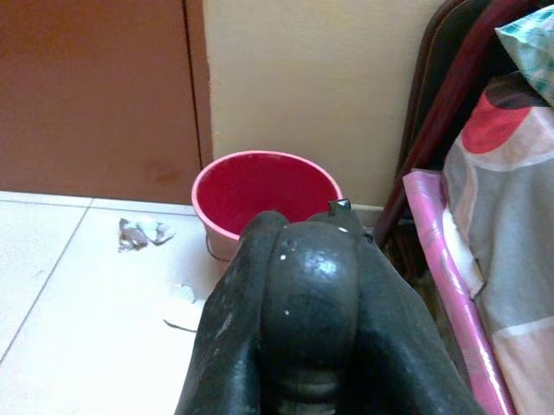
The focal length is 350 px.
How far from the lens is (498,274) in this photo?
1.524 feet

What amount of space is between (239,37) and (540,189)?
566mm

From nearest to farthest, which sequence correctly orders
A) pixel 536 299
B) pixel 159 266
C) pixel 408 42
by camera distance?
pixel 536 299 → pixel 408 42 → pixel 159 266

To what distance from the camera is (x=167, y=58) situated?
0.731m

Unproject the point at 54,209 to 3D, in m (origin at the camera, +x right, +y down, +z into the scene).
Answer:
(-0.637, 0.023, 1.001)

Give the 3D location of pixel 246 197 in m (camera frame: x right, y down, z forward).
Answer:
(-0.080, -0.010, 0.891)

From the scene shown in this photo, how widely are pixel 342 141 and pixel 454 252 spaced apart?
1.275ft

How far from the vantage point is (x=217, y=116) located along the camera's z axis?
827 mm

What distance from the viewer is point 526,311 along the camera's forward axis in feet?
1.381

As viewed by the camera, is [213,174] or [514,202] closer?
[514,202]

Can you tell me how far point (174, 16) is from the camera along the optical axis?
670 mm

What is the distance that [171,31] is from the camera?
691 mm

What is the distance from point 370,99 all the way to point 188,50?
15.58 inches

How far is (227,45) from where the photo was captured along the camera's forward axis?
703mm

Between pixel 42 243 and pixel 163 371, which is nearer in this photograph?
pixel 163 371

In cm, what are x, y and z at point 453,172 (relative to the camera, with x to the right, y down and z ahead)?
(30.7, -5.1, 61.7)

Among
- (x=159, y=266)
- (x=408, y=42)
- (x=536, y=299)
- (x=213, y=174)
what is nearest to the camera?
(x=536, y=299)

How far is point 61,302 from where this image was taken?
826mm

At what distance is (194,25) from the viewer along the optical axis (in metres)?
0.680

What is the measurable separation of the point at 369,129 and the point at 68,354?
2.725ft

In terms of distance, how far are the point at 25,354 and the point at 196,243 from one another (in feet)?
1.436

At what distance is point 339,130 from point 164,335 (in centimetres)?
62.1

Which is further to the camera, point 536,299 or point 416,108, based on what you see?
point 416,108
